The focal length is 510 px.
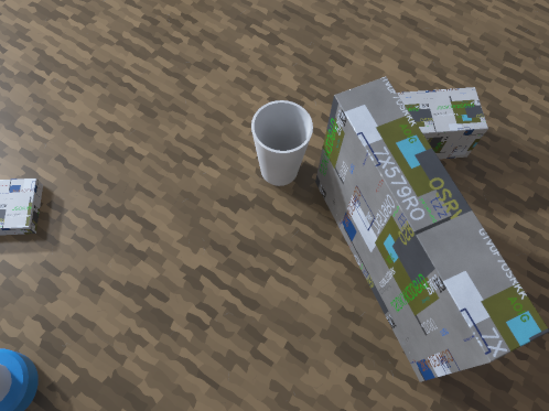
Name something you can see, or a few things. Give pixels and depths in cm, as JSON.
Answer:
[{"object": "cup", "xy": [281, 134], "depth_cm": 67.8}]

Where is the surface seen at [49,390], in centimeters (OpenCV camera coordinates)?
(-25.7, 21.1, 59.4)

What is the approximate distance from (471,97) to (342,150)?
23.7cm

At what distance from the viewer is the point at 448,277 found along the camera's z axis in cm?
44.3

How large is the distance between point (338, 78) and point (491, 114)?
0.233 m

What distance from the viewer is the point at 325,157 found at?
618 millimetres

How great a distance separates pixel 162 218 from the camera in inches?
26.71

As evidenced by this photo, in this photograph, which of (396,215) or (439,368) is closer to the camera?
(396,215)

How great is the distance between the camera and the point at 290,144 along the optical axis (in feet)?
2.265

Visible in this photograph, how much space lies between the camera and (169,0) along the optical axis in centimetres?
82.8

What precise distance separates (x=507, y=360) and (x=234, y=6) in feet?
2.144

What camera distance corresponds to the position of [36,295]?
25.02 inches

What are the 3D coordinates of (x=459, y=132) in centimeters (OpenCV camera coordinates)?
(23.9, -9.4, 65.6)

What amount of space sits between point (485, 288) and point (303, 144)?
0.259 m

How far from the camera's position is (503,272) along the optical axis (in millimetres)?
446

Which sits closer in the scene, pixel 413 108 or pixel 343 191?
pixel 343 191

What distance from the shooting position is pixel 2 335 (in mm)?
616
